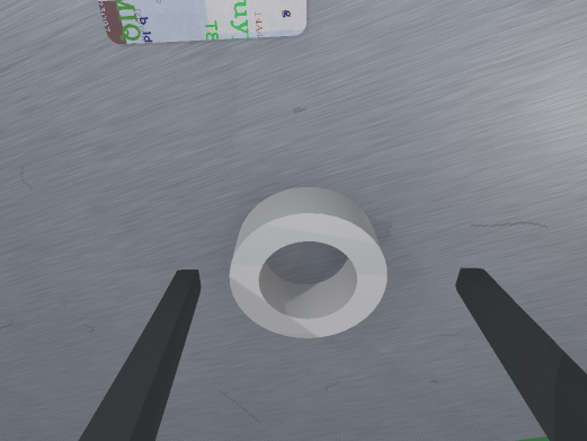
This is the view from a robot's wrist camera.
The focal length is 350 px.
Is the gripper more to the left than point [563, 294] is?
yes
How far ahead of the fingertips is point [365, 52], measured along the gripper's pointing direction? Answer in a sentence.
Along where the gripper points, the separation between its tips and point [365, 52] is 2cm.
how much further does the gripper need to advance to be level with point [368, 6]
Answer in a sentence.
For the fingertips to be even with point [368, 6], the arm must advance 2cm.
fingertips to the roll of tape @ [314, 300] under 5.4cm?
yes
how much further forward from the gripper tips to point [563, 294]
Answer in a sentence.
In the gripper's forward direction, the gap from the tips to point [563, 294] measures 2cm.
